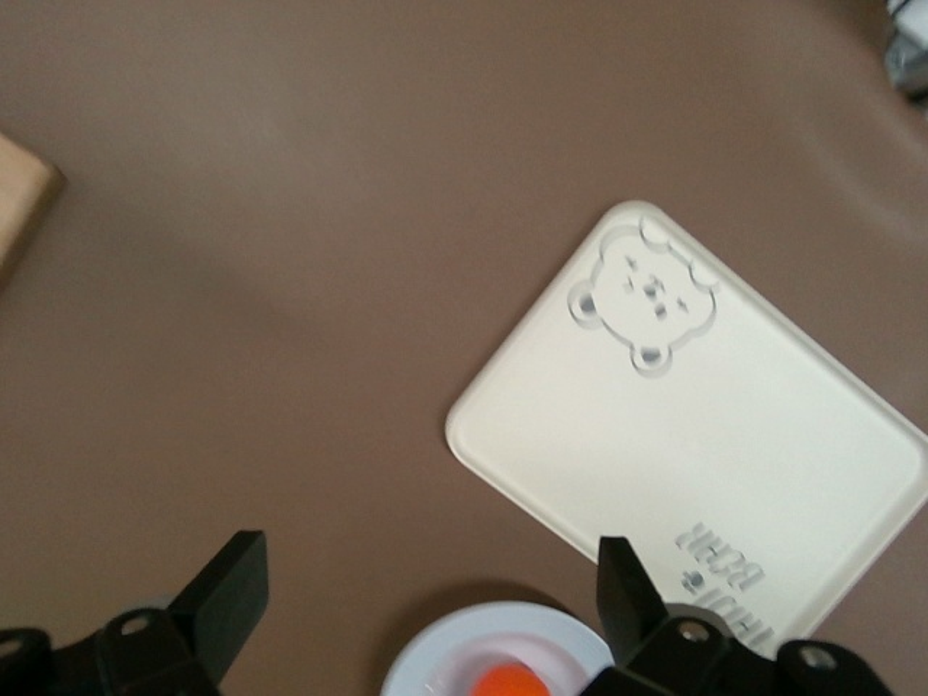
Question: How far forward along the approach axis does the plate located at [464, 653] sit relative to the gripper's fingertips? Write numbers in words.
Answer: thirty centimetres

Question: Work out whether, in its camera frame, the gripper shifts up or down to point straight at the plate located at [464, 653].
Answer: down

